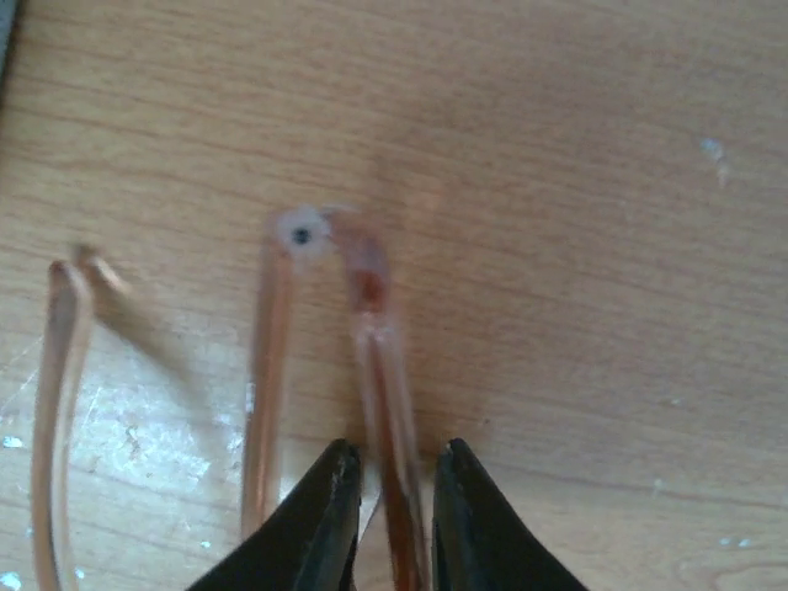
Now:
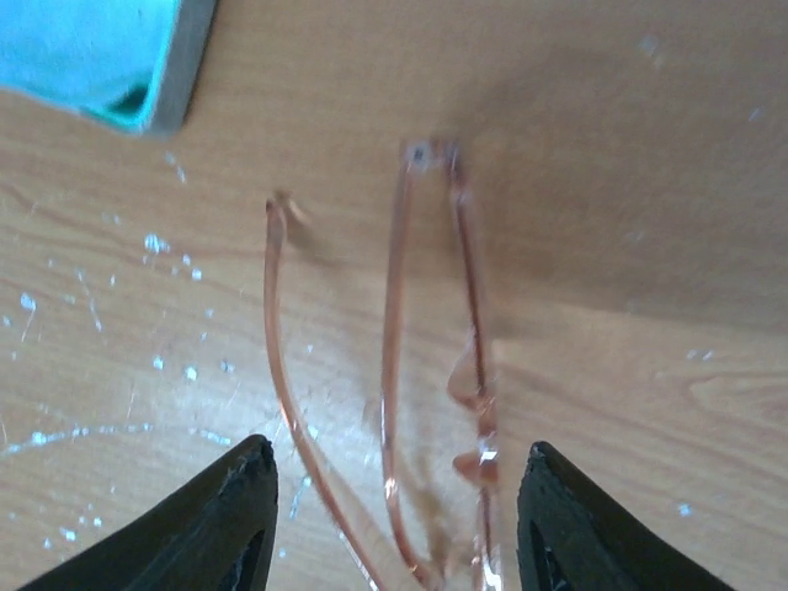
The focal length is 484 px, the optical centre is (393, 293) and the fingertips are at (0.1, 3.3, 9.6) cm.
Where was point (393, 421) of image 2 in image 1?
out of view
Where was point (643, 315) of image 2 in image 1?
[669, 496]
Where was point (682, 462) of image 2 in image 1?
out of view
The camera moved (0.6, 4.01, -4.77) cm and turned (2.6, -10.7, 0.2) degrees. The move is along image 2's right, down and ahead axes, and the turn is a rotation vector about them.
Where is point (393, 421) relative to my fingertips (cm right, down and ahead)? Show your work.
Match in image 1: out of view, so can't triangulate
Depth ≈ 15.2 cm
Right of the camera = (x − centre x) × depth / focal length = (393 − 393) × 15.2 / 484 = 0.0 cm
Down from the camera = (y − centre y) × depth / focal length = (421 − 293) × 15.2 / 484 = 4.0 cm
From the fingertips = (right, down, depth) − fingertips = (0.0, 4.0, 15.2) − (0.1, 3.3, 9.6) = (-0.1, 0.7, 5.6) cm
Between the fingers? no
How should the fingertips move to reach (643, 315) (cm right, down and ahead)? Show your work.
Match in image 1: (669, 496)
Lens distortion: small
With the camera's turn undone = (669, 496) rotated by (-2.6, 10.7, -0.2) degrees = (814, 553)
Disparity in y = 553 − 315 = 238 px
Pixels from centre = 553 − 293 = 260 px
Depth = (focal length × move down − pixels from centre × move ahead) / disparity = (484 × 4.01 − 260 × (-4.77)) / 238 = (1940.84 − (-1240.2)) / 238 = 3181.04 / 238 = 13.4 cm
Right of the camera = (x − centre x) × depth / focal length = (643 − 393) × 13.4 / 484 = 6.9 cm
Down from the camera = (y − centre y) × depth / focal length = (315 − 293) × 13.4 / 484 = 0.6 cm
From the fingertips = (right, down, depth) − fingertips = (6.9, 0.6, 13.4) − (0.1, 3.3, 9.6) = (6.8, -2.7, 3.8) cm
Between the fingers? no
